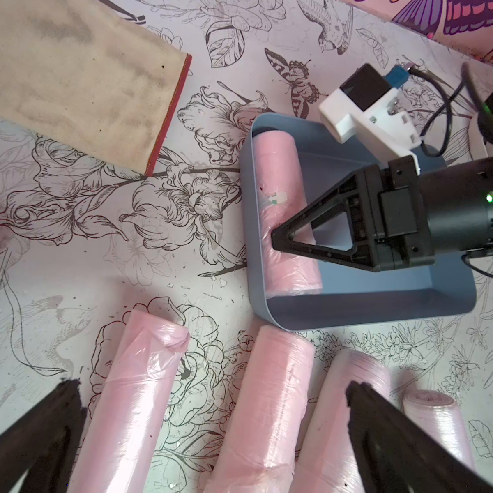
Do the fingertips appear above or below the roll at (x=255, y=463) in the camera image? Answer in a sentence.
In the camera image, the fingertips are above the roll at (x=255, y=463).

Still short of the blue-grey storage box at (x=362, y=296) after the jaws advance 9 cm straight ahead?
yes

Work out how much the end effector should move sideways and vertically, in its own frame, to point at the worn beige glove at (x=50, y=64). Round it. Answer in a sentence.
The sideways and vertical offset from the gripper's axis to the worn beige glove at (x=50, y=64) is 13 cm to the left and 11 cm up.

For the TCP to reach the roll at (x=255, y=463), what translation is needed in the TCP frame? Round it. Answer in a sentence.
It's 3 cm to the right, 12 cm down and 4 cm forward.

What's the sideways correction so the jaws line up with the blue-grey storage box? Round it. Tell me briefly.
16 cm to the right, more or less.

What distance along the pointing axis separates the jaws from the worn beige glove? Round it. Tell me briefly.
About 19 cm, forward only.

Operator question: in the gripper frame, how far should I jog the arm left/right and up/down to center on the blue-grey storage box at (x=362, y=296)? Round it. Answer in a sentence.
Aligning the claw with the blue-grey storage box at (x=362, y=296) in gripper coordinates takes 16 cm to the right and 10 cm down.

